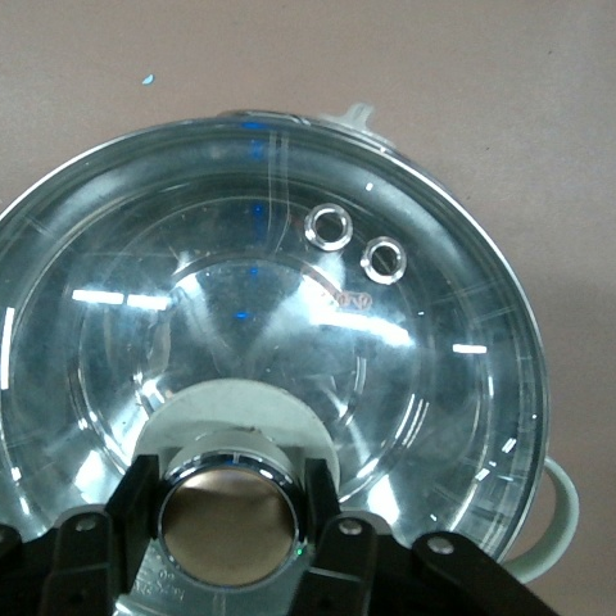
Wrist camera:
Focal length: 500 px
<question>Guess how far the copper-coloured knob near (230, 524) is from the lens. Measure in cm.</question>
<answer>13.6 cm.</answer>
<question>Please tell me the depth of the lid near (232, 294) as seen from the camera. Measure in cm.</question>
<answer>21.4 cm.</answer>
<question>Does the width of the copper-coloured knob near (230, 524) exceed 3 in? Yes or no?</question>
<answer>No.</answer>
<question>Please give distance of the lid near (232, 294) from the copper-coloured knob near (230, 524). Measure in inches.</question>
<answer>4.0 in.</answer>
